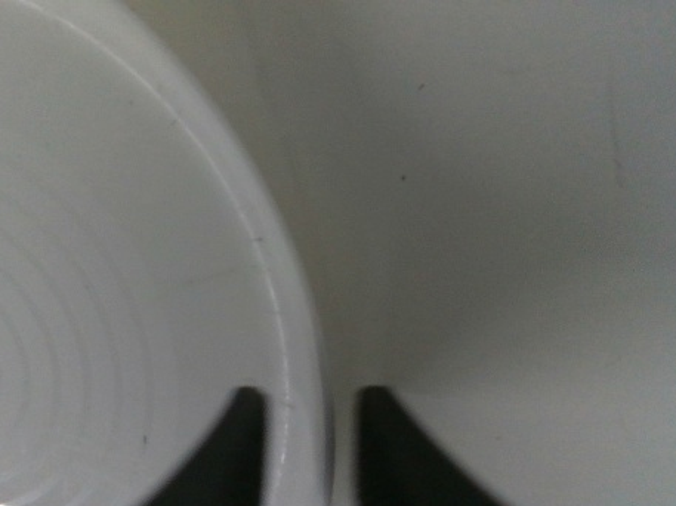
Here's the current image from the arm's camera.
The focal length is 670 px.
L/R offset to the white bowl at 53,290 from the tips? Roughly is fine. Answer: left by 48 mm
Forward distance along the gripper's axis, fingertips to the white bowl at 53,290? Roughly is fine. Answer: 19 mm
